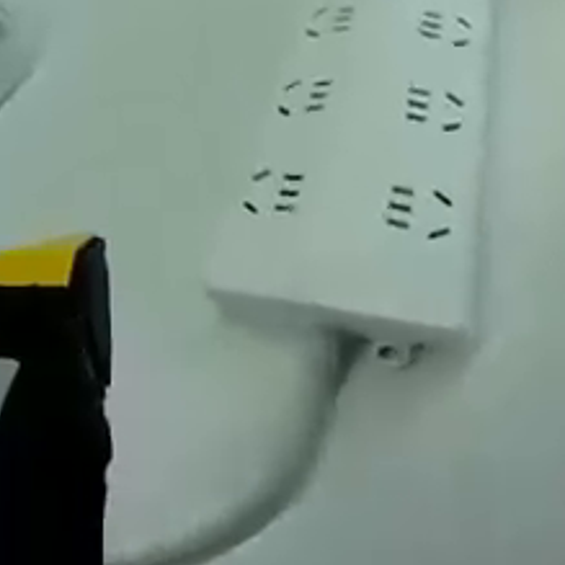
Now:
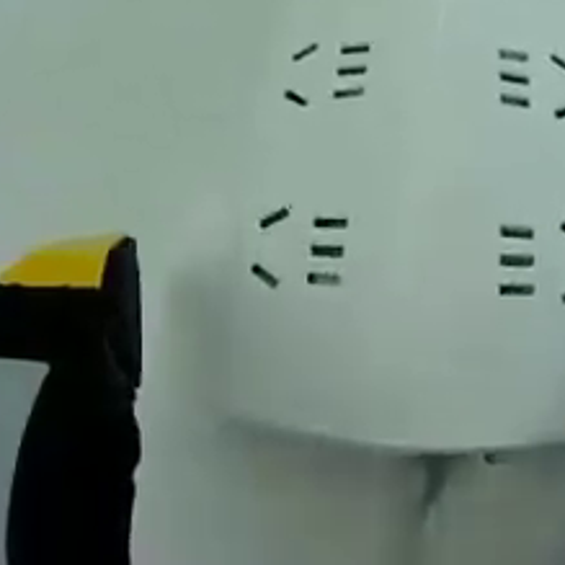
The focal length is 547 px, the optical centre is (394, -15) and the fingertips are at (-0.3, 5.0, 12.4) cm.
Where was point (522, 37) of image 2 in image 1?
[428, 80]
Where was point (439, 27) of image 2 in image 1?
[376, 76]
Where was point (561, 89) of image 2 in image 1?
[449, 113]
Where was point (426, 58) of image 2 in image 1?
[364, 96]
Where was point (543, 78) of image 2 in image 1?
[437, 106]
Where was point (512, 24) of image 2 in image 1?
[423, 72]
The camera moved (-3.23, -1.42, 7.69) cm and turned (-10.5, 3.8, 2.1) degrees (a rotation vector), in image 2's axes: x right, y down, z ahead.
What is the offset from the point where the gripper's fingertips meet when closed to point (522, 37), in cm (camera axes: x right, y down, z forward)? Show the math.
Match in image 1: (428, 80)
Lens distortion: small
Without the rotation = (428, 80) rotated by (10.5, -3.8, -2.1) degrees = (393, -22)
Disparity in x = 393 - 522 = -129 px
Pixels from centre = 393 - 394 = -1 px
Depth = (focal length * move right - pixels from centre * move ahead) / disparity = (547 * (-3.23) - (-1) * 7.69) / (-129) = (-1766.81 - (-7.69)) / (-129) = -1759.12 / (-129) = 13.6 cm
Right of the camera = (x - centre x) * depth / focal length = (522 - 394) * 13.6 / 547 = 3.2 cm
Down from the camera = (y - centre y) * depth / focal length = (37 - (-15)) * 13.6 / 547 = 1.3 cm
Offset = (right, down, depth) - fingertips = (3.2, 1.3, 13.6) - (-0.3, 5.0, 12.4) = (3.5, -3.7, 1.2) cm
If I closed now, would that point be between the fingertips? no
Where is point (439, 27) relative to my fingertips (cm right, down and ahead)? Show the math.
Match in image 1: (376, 76)
Lens distortion: small
Without the rotation = (376, 76) rotated by (10.5, -3.8, -2.1) degrees = (341, -24)
Disparity in x = 341 - 439 = -98 px
Pixels from centre = 341 - 394 = -53 px
Depth = (focal length * move right - pixels from centre * move ahead) / disparity = (547 * (-3.23) - (-53) * 7.69) / (-98) = (-1766.81 - (-407.57)) / (-98) = -1359.24 / (-98) = 13.9 cm
Right of the camera = (x - centre x) * depth / focal length = (439 - 394) * 13.9 / 547 = 1.1 cm
Down from the camera = (y - centre y) * depth / focal length = (27 - (-15)) * 13.9 / 547 = 1.1 cm
Offset = (right, down, depth) - fingertips = (1.1, 1.1, 13.9) - (-0.3, 5.0, 12.4) = (1.4, -3.9, 1.5) cm
If I closed now, would that point be between the fingertips? no
